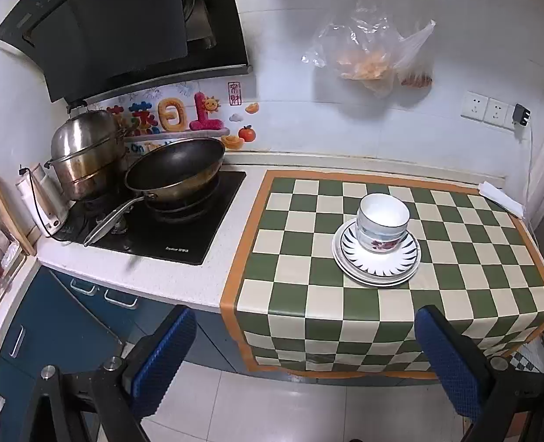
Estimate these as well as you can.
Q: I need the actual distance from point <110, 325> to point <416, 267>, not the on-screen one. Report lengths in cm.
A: 124.5 centimetres.
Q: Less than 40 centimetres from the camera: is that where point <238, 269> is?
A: No.
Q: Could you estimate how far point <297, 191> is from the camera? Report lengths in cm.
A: 80.2 centimetres.
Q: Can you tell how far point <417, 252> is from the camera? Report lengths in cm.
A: 53.5 centimetres.
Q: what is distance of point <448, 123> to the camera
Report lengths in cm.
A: 67.7 centimetres.
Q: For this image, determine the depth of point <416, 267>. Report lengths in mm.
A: 506 millimetres.
